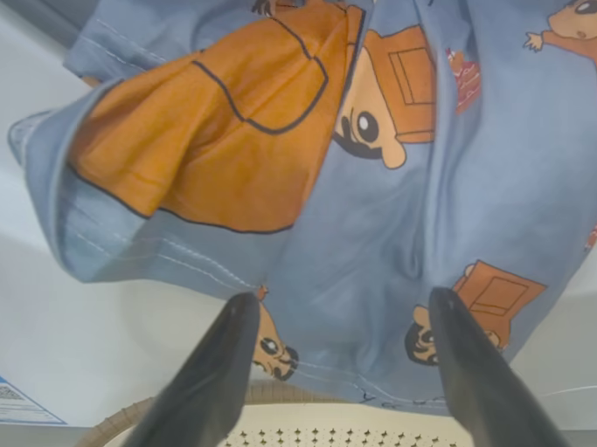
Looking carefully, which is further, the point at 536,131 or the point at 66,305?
the point at 66,305

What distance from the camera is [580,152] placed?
12.1 cm

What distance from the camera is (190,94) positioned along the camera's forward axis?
12.2 centimetres

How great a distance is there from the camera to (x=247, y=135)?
5.04 inches

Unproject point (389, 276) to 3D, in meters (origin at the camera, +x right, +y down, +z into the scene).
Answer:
(0.029, 0.017, 0.137)

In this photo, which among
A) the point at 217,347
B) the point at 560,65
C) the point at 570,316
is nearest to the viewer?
the point at 217,347

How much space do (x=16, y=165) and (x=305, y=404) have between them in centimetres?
20.0

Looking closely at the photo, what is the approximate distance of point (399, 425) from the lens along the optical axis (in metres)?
0.282

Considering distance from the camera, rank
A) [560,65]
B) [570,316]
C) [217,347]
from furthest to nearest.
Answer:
[570,316], [560,65], [217,347]

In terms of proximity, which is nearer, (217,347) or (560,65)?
(217,347)

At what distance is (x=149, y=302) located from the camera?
8.42 inches

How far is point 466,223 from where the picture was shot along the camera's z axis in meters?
0.127

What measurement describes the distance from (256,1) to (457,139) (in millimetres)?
83

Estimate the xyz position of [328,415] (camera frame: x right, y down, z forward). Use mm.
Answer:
(19, 126, 280)

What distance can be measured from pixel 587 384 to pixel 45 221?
0.321 m

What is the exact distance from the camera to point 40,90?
153 mm

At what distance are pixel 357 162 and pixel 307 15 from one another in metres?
0.053

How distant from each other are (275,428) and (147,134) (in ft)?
0.782

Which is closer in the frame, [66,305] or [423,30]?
[423,30]

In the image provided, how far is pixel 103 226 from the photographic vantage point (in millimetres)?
126

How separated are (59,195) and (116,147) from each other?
20 millimetres

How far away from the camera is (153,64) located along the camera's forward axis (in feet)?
0.459

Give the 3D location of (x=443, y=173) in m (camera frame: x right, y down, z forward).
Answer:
(0.044, -0.015, 0.128)
